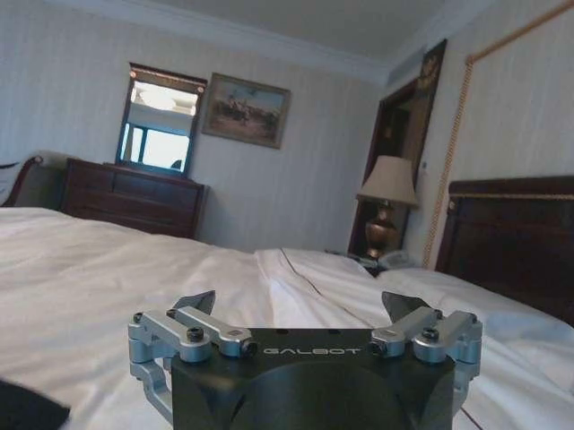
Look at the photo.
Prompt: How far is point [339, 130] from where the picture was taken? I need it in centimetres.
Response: 369.5 centimetres

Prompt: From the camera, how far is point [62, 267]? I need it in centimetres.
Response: 86.5 centimetres

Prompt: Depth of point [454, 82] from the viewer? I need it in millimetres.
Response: 2301 millimetres

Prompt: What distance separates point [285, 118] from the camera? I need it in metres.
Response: 3.618 metres

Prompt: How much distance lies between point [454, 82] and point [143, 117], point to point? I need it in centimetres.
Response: 274.9 centimetres

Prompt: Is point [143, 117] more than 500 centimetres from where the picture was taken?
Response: no

